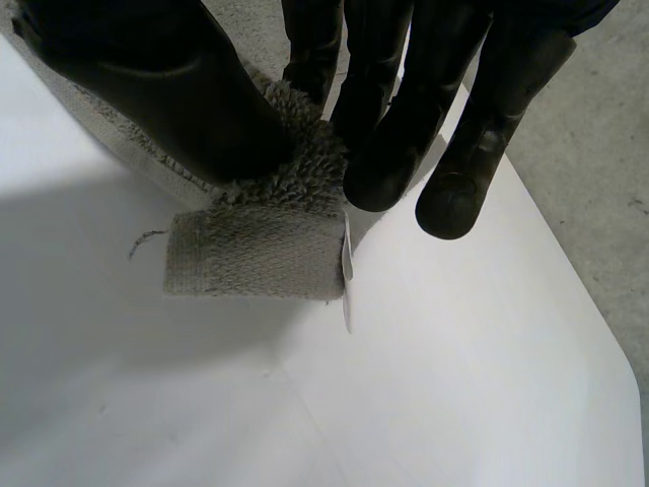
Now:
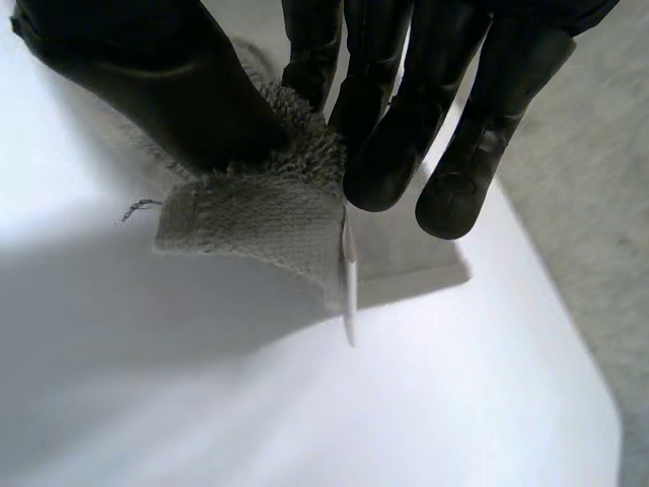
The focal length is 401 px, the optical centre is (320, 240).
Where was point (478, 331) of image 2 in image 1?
[508, 299]
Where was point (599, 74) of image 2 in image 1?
[605, 32]
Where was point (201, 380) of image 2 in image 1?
[261, 364]
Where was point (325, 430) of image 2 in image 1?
[386, 409]
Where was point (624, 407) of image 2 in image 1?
[638, 367]
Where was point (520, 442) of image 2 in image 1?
[559, 408]
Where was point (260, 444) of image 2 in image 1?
[327, 429]
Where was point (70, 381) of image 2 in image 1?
[125, 373]
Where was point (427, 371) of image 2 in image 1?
[470, 342]
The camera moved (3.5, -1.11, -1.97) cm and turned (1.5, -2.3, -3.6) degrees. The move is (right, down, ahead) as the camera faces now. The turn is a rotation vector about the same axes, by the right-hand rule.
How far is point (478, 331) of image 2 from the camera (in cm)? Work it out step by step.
Match in image 1: (508, 299)
Lens distortion: small
With the camera's turn undone = (508, 299) rotated by (-1.5, 2.3, 3.6) degrees = (524, 324)
Disparity in x = 524 - 478 = 46 px
Pixels from centre = 524 - 320 = 204 px
Depth = (focal length · move right - pixels from centre · move ahead) / disparity = (401 · 3.5 - 204 · (-1.97)) / 46 = (1403.5 - (-401.88)) / 46 = 1805.38 / 46 = 39.2 cm
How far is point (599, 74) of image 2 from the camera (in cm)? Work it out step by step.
Match in image 1: (605, 32)
Lens distortion: small
With the camera's turn undone = (605, 32) rotated by (-1.5, 2.3, 3.6) degrees = (639, 58)
Disparity in x = 639 - 599 = 40 px
Pixels from centre = 639 - 320 = 319 px
Depth = (focal length · move right - pixels from centre · move ahead) / disparity = (401 · 3.5 - 319 · (-1.97)) / 40 = (1403.5 - (-628.43)) / 40 = 2031.93 / 40 = 50.8 cm
